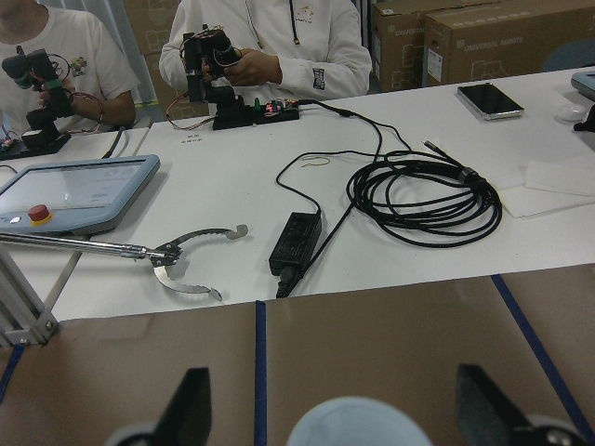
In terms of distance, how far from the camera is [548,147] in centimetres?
73.9

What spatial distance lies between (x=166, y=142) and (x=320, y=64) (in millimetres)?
486

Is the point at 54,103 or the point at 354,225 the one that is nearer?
the point at 354,225

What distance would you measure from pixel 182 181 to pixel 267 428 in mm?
553

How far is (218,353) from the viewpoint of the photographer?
1.300 ft

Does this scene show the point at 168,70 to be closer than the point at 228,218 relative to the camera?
No

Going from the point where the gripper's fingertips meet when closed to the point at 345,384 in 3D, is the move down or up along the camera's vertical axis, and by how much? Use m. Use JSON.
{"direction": "down", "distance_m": 0.076}

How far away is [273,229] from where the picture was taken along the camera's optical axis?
65.1 cm

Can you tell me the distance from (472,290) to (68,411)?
0.38 meters

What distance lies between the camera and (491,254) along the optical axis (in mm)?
558

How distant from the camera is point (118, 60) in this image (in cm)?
127.4

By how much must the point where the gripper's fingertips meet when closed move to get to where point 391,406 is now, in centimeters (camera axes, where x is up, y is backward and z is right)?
(-8.6, -17.7, 5.9)

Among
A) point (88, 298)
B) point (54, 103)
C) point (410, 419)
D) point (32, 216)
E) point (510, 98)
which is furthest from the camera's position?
point (54, 103)

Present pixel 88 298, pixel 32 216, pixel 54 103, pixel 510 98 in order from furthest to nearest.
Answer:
1. pixel 54 103
2. pixel 510 98
3. pixel 32 216
4. pixel 88 298

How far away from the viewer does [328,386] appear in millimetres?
357

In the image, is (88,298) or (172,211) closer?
(88,298)

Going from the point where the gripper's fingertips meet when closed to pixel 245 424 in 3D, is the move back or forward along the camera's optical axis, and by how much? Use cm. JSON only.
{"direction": "forward", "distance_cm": 18.0}

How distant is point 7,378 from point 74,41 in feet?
3.63

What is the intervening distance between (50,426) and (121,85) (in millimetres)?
1136

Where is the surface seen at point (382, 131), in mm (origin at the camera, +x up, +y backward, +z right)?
(177, -857, 159)

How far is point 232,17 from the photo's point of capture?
3.906ft

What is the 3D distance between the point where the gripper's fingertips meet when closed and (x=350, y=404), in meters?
0.20

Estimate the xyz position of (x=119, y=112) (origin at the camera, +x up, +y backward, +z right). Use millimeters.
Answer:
(295, -1179, -503)

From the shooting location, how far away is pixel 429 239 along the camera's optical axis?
593 mm

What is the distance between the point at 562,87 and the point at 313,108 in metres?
0.54

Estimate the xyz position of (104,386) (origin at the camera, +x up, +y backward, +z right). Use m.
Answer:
(-0.148, -0.382, -0.176)

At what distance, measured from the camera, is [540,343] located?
1.195 ft
